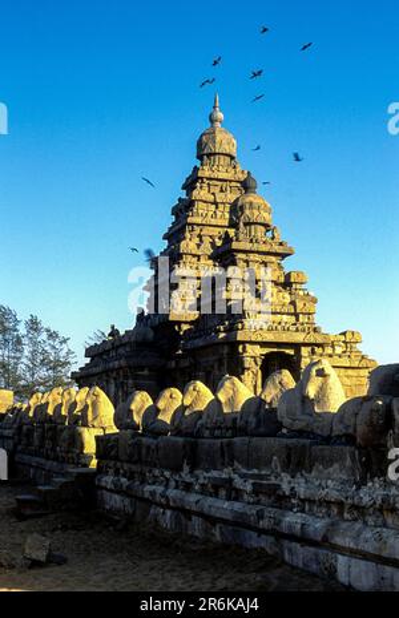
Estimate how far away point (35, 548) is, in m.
7.883
